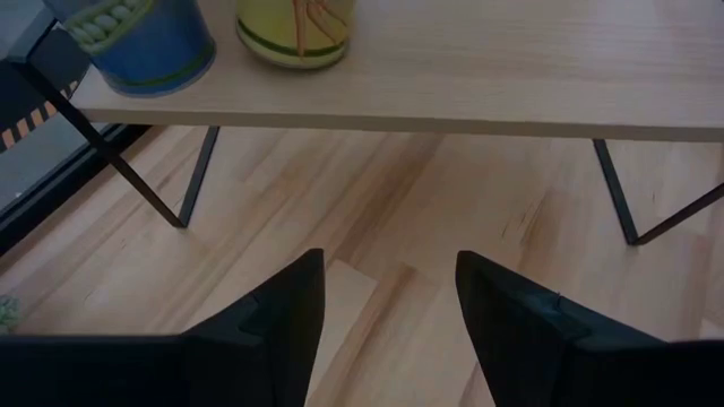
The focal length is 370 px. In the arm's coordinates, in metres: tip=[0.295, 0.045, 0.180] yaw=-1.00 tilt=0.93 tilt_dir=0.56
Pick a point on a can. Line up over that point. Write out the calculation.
Can: pixel (292, 32)
Where the gripper would land: (377, 374)
Gap right in the image ~ -0.047 m
Gap up in the image ~ 0.135 m
Image right, in the arm's axes = (cos(yaw), sin(yaw)) = (cos(-1.00), sin(-1.00)) = (0.540, -0.841)
Image up, in the arm's axes = (-sin(yaw), cos(yaw)) = (0.841, 0.540)
Move = gap right * image right + gap up * image up = -0.047 * (0.540, -0.841) + 0.135 * (0.841, 0.540) = (0.088, 0.112) m
Target = tip + move = (0.295, 0.045) + (0.088, 0.112) = (0.383, 0.157) m
Length of the move = sqrt(0.088**2 + 0.112**2) = 0.142 m
Lined up before the move (within 0.02 m)? 0.142 >= 0.02, so no
